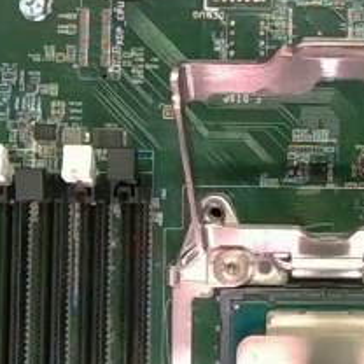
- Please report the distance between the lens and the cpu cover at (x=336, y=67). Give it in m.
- 0.115 meters or so.
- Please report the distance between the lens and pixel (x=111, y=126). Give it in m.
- 0.179 meters or so.
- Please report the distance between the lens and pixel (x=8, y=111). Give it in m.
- 0.183 meters or so.
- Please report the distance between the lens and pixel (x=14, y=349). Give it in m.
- 0.181 meters or so.
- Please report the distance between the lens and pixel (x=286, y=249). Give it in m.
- 0.168 meters or so.
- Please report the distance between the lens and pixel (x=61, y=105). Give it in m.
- 0.181 meters or so.
